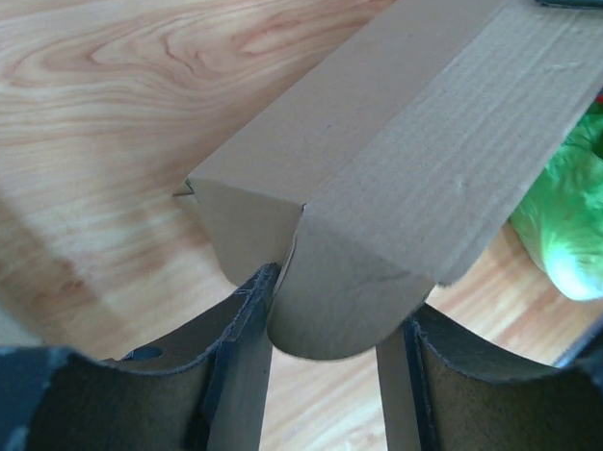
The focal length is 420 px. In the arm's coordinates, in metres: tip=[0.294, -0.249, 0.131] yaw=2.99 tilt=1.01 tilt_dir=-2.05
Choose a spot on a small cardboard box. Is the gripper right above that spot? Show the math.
Small cardboard box: at (361, 188)
Going straight down, the gripper lands at: (324, 273)
Gap right in the picture ≈ -0.002 m
Gap up in the picture ≈ 0.027 m
Picture right, in the arm's axes = (cos(yaw), sin(yaw)) = (cos(2.99), sin(2.99)) = (-0.989, 0.151)
Picture up, in the arm's axes = (-sin(yaw), cos(yaw)) = (-0.151, -0.989)
Move = gap right * picture right + gap up * picture up = -0.002 * (-0.989, 0.151) + 0.027 * (-0.151, -0.989) = (-0.002, -0.027) m
Goal = tip + move = (0.294, -0.249) + (-0.002, -0.027) = (0.292, -0.276) m
Length of the move = sqrt((-0.002)^2 + (-0.027)^2) = 0.027 m
Lined up (within 0.02 m)? 0.027 >= 0.02, so no
